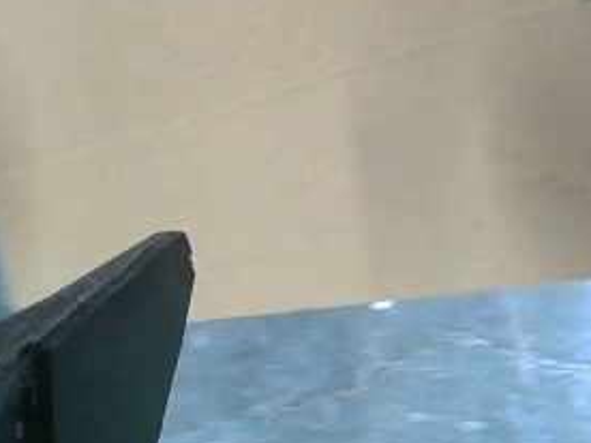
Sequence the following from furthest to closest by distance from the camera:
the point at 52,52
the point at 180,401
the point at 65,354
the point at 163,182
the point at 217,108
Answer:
the point at 180,401 → the point at 52,52 → the point at 163,182 → the point at 217,108 → the point at 65,354

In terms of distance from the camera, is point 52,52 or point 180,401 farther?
point 180,401

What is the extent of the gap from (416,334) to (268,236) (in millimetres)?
74

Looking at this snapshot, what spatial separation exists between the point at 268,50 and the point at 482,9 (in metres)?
0.067

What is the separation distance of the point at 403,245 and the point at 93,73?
0.417ft

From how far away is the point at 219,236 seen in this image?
25.1 centimetres

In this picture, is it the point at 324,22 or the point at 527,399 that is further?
the point at 527,399

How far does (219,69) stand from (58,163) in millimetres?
87

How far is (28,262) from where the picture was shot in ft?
1.060

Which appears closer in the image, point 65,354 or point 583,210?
point 65,354

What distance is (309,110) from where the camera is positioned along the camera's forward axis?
0.715ft

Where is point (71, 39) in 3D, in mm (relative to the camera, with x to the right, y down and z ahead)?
(-72, -59, 282)

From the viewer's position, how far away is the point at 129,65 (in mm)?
265

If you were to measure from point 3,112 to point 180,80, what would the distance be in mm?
97

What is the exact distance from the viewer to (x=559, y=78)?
6.69 inches

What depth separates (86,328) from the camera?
11.2 centimetres

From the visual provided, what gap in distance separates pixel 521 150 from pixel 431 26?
0.116ft

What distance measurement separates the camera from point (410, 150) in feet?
0.651

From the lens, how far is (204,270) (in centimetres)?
25.9

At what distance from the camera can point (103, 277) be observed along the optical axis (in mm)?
129

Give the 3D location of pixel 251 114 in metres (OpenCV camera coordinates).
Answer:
(-0.012, -0.029, 0.233)

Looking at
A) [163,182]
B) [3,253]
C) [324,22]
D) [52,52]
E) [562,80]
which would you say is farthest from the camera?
[3,253]

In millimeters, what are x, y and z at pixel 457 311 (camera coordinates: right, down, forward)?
(52, 29, 270)
